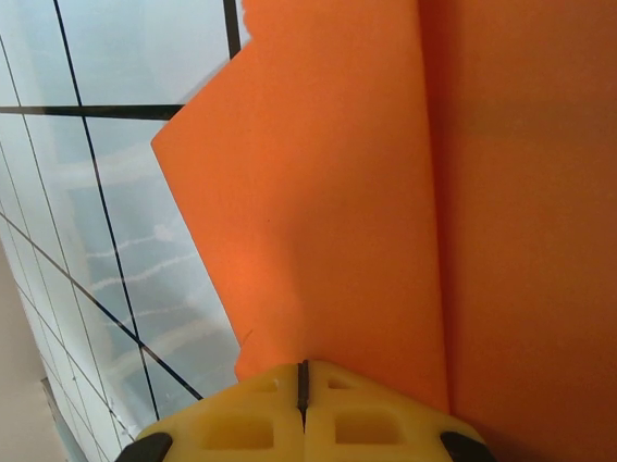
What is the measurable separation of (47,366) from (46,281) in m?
0.261

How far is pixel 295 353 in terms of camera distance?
9.7 centimetres

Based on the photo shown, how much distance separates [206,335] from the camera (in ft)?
0.434

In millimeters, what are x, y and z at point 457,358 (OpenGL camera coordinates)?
(23, -19, -66)

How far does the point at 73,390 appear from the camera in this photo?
405mm

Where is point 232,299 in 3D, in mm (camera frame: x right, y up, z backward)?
(-20, -18, -111)

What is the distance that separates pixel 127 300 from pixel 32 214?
6.28 inches

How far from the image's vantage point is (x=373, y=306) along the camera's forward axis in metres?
0.076

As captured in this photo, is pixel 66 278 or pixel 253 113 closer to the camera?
pixel 253 113

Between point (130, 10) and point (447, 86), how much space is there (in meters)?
0.090

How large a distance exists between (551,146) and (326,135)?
34mm

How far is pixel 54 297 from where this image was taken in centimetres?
32.3

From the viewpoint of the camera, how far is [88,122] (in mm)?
151

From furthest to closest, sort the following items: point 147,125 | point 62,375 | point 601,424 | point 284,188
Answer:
point 62,375 > point 147,125 > point 284,188 > point 601,424

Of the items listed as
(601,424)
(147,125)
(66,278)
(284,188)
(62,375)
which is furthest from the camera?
(62,375)

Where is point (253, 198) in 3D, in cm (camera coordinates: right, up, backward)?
(-1.2, 0.7, -9.1)

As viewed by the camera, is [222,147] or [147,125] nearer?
[222,147]

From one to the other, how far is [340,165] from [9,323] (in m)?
0.695

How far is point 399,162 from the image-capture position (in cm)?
6.3

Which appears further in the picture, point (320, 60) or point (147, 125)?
point (147, 125)

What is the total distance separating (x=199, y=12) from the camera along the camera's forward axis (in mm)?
85

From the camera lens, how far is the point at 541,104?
0.047 metres

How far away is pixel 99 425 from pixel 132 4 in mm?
353
